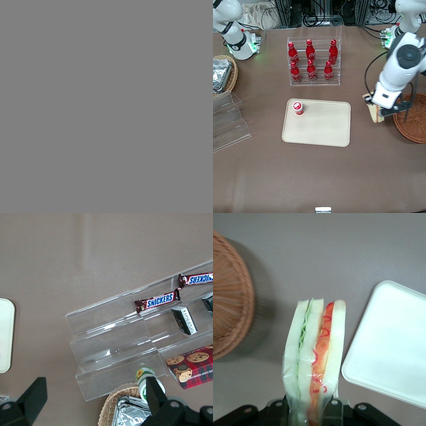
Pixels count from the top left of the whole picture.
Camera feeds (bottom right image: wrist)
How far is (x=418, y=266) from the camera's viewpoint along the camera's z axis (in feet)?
1.260

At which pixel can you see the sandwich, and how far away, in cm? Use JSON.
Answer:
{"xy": [315, 359], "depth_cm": 12.3}

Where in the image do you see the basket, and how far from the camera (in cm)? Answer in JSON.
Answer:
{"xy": [215, 297], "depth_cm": 40.4}

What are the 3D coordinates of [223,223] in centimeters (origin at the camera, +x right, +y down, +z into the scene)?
(-20.7, -21.0, 39.5)

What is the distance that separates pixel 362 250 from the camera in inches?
15.21

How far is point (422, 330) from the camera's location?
0.405 meters

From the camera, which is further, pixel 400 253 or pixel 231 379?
pixel 231 379

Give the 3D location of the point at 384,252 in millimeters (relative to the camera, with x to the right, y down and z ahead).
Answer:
(148, -153, 384)

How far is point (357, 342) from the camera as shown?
1.373 feet

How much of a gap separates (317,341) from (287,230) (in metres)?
0.344

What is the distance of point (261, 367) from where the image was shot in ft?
1.456

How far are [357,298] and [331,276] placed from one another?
0.262ft

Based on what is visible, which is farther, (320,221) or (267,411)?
(320,221)

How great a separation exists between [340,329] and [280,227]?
0.347 meters

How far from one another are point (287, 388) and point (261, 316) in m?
0.328

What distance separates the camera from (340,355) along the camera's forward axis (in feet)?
0.412

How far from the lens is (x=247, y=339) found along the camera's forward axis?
1.423ft

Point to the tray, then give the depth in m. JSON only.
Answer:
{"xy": [413, 355], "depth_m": 0.417}

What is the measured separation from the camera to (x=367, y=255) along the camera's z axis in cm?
38.7
